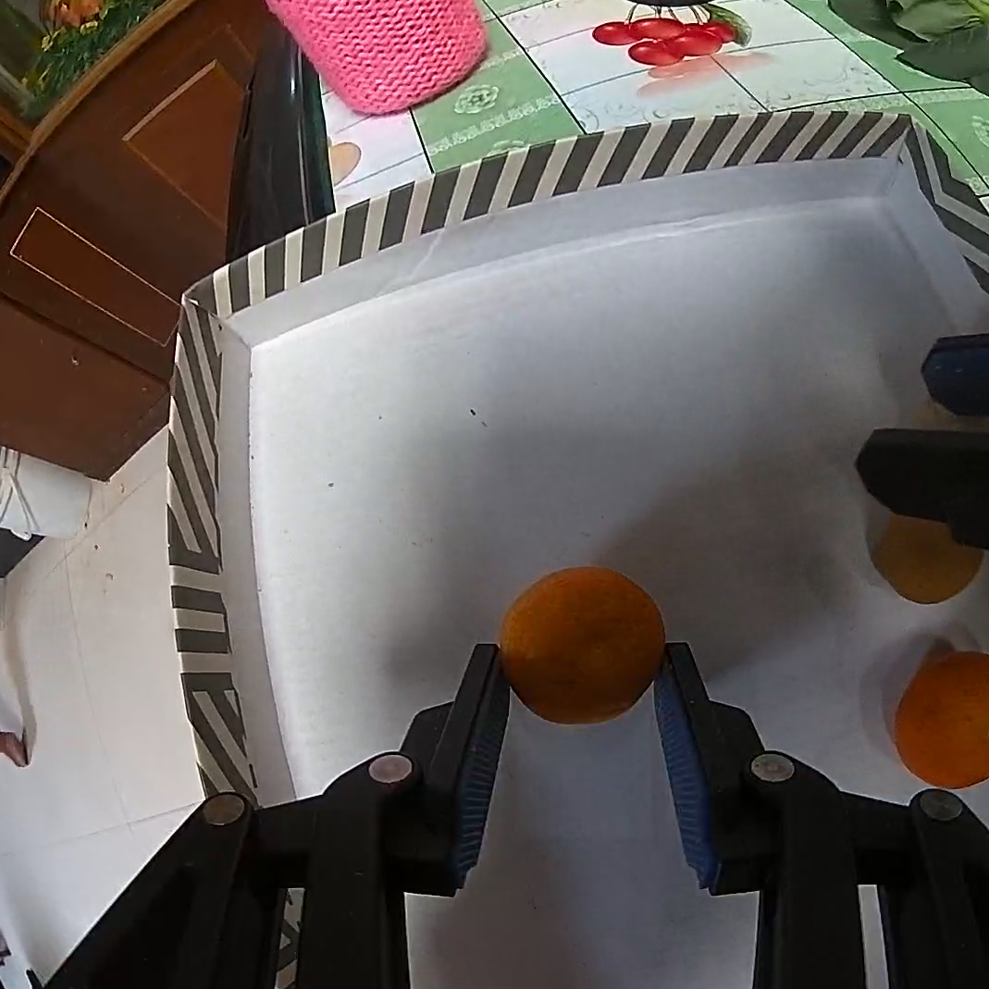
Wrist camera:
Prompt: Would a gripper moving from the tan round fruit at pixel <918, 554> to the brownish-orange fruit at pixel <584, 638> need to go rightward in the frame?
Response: No

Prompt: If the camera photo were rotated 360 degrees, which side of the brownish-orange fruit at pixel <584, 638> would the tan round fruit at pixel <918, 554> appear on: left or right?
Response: Right

